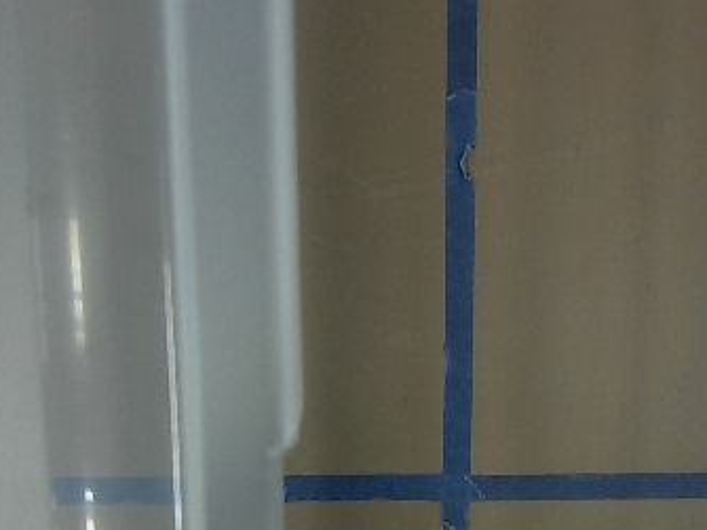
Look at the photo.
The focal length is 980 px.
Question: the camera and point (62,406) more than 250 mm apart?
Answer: Yes.

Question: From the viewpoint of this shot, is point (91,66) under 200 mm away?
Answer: No.

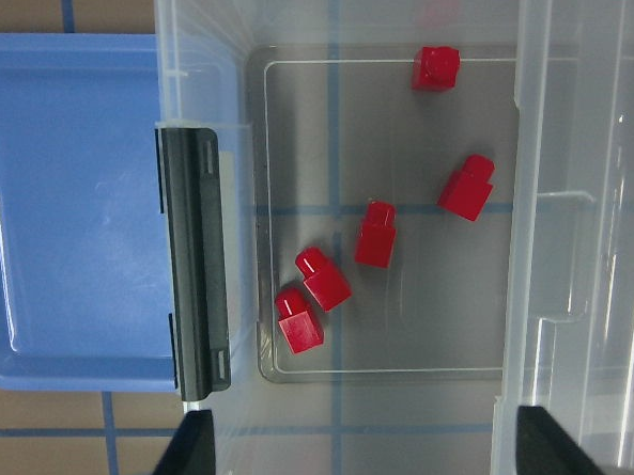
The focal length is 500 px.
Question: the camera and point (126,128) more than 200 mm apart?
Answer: Yes.

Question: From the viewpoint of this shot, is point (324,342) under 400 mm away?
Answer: No.

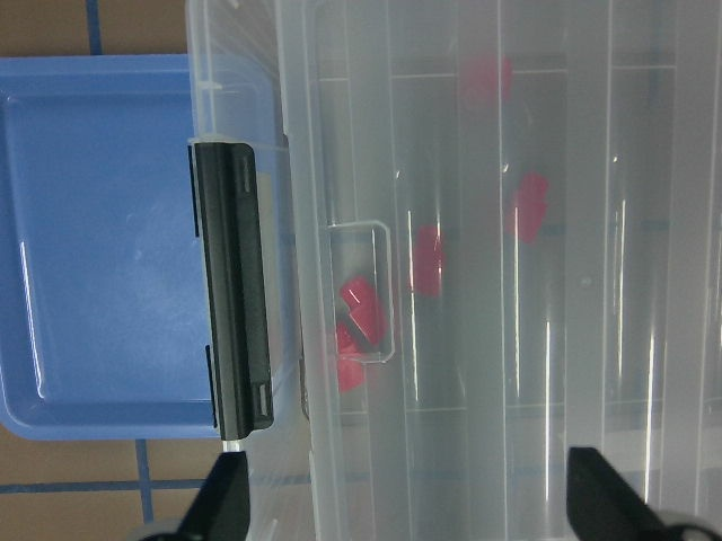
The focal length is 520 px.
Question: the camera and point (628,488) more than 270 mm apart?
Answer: No.

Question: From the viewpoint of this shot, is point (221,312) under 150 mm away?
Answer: No.

